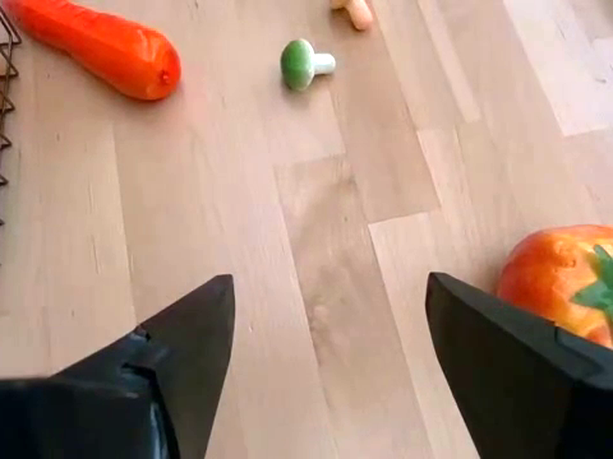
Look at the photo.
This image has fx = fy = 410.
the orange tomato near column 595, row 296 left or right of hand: right
